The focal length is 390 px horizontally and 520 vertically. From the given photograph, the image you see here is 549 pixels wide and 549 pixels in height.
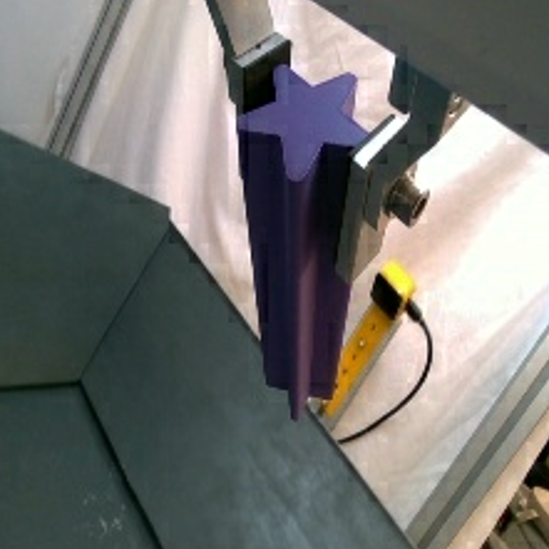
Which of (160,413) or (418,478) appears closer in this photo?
(160,413)

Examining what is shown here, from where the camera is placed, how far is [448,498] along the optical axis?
17.80 inches

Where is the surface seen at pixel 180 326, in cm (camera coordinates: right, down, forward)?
(-12.8, 5.4, 53.2)

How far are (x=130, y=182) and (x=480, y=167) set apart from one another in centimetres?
66.4

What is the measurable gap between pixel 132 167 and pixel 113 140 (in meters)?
0.091

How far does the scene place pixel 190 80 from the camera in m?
0.792

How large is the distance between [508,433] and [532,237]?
18.9cm

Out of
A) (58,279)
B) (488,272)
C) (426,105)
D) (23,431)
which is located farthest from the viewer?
(488,272)

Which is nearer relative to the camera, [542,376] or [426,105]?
[426,105]

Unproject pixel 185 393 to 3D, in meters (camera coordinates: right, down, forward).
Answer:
(-0.111, 0.112, 0.484)

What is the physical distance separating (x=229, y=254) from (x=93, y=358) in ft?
0.900

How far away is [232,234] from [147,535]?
40.2 cm

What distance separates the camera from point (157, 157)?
805 mm

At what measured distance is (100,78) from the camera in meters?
0.893

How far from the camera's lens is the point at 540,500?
1.061 meters

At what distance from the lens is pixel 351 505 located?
433 millimetres

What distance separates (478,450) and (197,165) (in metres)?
0.595

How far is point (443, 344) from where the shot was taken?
513 mm

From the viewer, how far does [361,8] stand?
0.081 meters

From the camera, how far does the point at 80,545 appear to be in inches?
14.06

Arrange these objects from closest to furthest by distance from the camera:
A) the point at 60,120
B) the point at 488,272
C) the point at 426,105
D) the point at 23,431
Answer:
the point at 426,105 < the point at 23,431 < the point at 488,272 < the point at 60,120

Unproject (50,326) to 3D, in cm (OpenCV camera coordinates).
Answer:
(-26.2, 4.6, 45.6)
